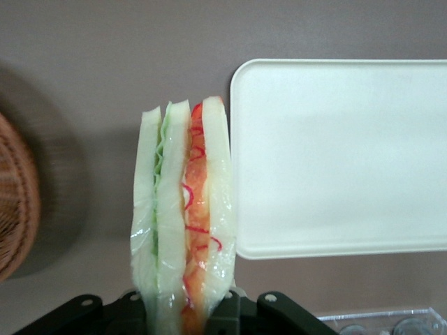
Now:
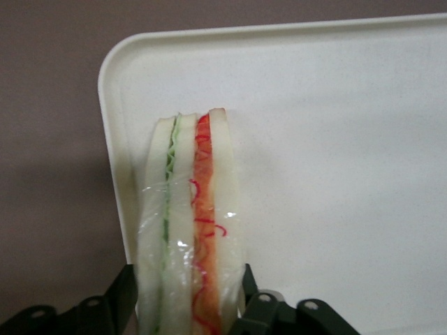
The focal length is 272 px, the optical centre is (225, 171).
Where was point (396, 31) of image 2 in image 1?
[394, 65]
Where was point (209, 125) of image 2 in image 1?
moved
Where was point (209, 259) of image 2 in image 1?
moved
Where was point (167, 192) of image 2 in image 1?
moved
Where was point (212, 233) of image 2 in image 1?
moved
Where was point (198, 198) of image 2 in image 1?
moved
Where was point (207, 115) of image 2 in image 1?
moved
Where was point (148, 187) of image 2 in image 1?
moved
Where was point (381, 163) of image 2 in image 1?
[375, 141]
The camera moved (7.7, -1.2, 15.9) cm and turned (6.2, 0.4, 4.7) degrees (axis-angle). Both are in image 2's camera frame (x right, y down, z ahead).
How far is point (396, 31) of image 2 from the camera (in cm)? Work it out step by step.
Match in image 1: (394, 65)
Lens distortion: small
With the camera's turn undone = (394, 65) rotated by (-6.2, -0.4, -4.7) degrees = (377, 85)
Parallax in y = 85 − 31 = 54 px
Pixels from centre = 85 − 171 = -86 px
Depth = (focal length × move down − pixels from centre × move ahead) / parallax = (272 × (-1.2) − (-86) × 15.9) / 54 = (-326.4 − (-1367.4)) / 54 = 1041 / 54 = 19.3 cm
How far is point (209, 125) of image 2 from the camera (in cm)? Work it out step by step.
Match in image 1: it moved, so can't triangulate
Estimated depth ≈ 18.0 cm
